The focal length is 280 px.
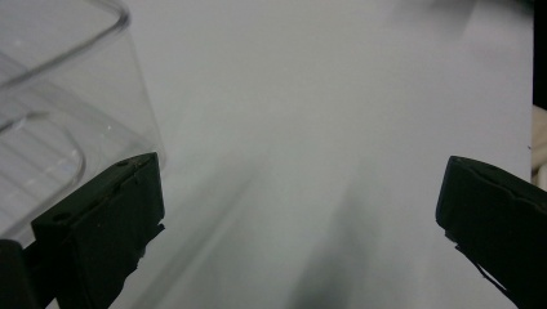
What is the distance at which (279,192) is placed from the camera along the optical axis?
142 mm

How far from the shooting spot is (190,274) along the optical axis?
0.372 feet

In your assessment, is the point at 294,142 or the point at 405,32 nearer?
the point at 294,142

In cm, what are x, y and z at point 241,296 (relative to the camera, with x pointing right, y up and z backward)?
(-1.2, -5.7, -11.1)

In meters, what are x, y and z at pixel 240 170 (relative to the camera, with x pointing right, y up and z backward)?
(-0.016, -0.009, -0.146)

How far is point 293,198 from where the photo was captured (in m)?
0.140

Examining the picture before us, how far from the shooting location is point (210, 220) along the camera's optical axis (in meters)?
0.128

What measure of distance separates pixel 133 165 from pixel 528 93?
0.294m

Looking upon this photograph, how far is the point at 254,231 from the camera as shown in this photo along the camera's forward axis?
5.03 inches

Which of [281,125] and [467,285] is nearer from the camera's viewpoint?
[467,285]

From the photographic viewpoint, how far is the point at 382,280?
0.123 m

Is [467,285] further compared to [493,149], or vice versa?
[493,149]

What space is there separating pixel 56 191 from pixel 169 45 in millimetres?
122

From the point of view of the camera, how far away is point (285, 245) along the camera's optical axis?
126mm

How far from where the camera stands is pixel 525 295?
61 millimetres

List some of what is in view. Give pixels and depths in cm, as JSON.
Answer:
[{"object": "bin", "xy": [58, 97], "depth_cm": 15.7}]

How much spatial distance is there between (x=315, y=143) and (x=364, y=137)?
3.3cm

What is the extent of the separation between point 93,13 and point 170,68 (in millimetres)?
88
